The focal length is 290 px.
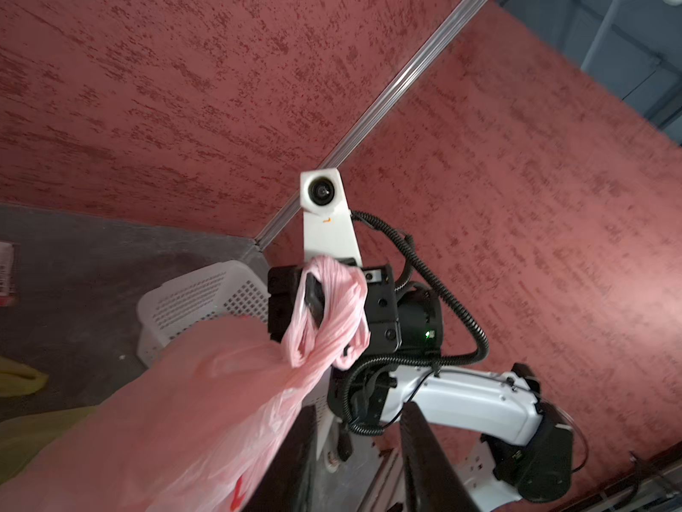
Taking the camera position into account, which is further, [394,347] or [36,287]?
[36,287]

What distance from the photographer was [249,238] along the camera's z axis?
94.1 centimetres

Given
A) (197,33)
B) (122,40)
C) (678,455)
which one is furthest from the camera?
(678,455)

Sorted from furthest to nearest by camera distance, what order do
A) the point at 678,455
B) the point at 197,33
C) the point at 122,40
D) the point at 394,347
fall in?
the point at 678,455 → the point at 197,33 → the point at 122,40 → the point at 394,347

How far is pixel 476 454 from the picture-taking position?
37.3 cm

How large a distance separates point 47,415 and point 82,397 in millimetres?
48

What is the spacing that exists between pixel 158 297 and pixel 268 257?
568 mm

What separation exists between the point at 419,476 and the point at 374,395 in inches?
9.10

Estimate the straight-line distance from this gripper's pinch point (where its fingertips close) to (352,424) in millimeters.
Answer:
216

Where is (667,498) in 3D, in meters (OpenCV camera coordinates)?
(0.639, 0.442, 0.521)

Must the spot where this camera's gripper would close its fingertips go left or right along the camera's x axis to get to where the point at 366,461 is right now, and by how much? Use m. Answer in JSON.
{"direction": "right", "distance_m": 0.057}

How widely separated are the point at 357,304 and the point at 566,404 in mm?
755

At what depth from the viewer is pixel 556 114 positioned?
65.3 cm

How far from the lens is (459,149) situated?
0.751m

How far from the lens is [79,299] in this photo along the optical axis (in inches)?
18.49

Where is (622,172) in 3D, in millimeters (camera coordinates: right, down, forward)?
(624, -174, 592)

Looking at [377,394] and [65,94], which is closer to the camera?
[377,394]

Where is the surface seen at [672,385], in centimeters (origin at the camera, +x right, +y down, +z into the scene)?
(68.1, 24.7, 54.5)

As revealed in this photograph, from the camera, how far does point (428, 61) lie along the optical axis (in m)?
0.788

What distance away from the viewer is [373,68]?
72.6cm

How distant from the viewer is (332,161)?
0.900 meters

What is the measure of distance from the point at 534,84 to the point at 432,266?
0.490m

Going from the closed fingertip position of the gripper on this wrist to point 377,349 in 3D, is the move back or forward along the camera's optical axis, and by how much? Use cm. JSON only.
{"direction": "forward", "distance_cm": 10.5}

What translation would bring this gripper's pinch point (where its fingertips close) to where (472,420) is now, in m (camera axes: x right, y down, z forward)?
(0.136, 0.117, 0.208)

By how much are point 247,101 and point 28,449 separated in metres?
0.570

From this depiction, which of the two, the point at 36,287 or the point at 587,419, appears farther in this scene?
the point at 587,419

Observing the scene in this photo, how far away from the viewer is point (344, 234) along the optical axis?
24.0cm
